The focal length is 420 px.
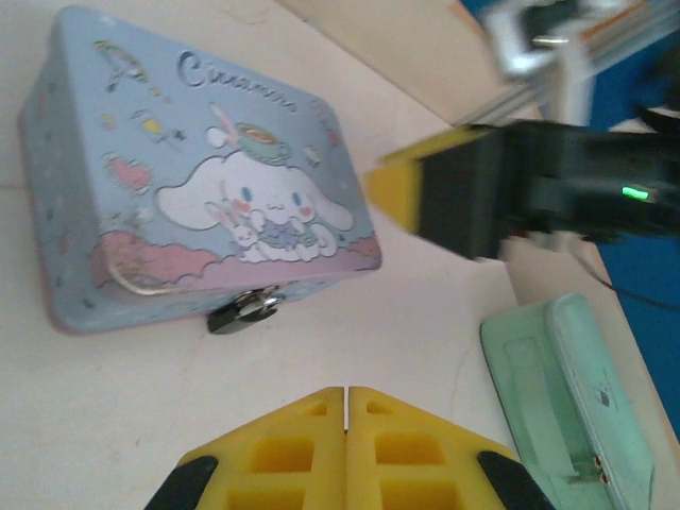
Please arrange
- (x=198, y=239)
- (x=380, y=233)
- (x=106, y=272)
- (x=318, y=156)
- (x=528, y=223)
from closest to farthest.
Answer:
(x=106, y=272), (x=198, y=239), (x=528, y=223), (x=318, y=156), (x=380, y=233)

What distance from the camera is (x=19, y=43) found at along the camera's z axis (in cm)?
22.6

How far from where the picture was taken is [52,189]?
0.18 metres

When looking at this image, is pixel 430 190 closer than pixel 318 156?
Yes

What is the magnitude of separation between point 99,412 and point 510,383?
43.0cm

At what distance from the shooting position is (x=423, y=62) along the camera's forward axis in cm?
63.0

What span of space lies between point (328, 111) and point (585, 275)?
56.0 centimetres

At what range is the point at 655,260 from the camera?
0.61 m

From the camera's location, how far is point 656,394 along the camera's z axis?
0.59 m

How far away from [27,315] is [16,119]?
0.10 metres

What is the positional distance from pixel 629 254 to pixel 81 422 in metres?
0.71

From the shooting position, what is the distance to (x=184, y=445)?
0.703 feet

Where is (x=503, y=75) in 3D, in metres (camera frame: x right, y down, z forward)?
(0.085, -0.093, 0.217)

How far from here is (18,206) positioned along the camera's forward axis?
197 mm

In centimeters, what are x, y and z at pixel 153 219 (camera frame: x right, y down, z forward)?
(-7.4, -1.4, 16.4)

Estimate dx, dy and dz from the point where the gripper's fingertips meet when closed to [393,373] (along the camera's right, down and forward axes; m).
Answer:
(0.045, 0.069, 0.270)

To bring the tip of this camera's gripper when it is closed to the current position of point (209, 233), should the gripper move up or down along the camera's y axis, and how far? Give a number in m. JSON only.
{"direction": "up", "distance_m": 0.044}

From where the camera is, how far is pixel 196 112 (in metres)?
0.20

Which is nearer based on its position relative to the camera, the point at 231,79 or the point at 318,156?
the point at 231,79

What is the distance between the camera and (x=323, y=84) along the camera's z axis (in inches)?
18.08

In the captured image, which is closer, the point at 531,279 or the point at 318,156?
the point at 318,156

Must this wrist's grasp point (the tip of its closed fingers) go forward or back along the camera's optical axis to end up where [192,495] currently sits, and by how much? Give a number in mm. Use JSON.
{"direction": "back", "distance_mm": 38}

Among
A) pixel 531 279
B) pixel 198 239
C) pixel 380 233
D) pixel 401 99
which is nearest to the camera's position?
pixel 198 239

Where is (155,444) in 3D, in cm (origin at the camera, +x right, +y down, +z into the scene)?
(-9.1, 9.3, 20.3)

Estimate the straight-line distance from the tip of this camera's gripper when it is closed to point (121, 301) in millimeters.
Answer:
104

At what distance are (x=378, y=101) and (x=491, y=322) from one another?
32.1 cm

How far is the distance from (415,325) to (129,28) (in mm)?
337
